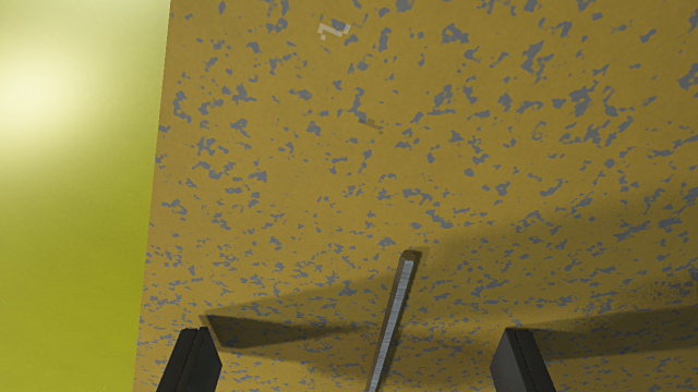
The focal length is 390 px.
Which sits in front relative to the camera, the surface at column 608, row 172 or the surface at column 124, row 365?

Pretty sure it's the surface at column 608, row 172.

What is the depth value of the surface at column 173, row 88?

Around 6.6 cm.

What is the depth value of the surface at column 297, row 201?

The camera is 8.1 cm from the surface at column 297, row 201.

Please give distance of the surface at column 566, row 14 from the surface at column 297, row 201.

I'd say 5.6 cm.

